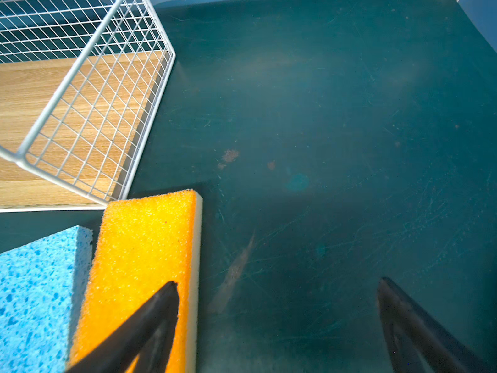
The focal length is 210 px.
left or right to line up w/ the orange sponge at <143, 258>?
Left.
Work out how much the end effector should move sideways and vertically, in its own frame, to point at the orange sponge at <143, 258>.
Left 9.4 cm, down 3.1 cm.
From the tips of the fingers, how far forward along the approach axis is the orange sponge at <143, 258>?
About 4.9 cm.
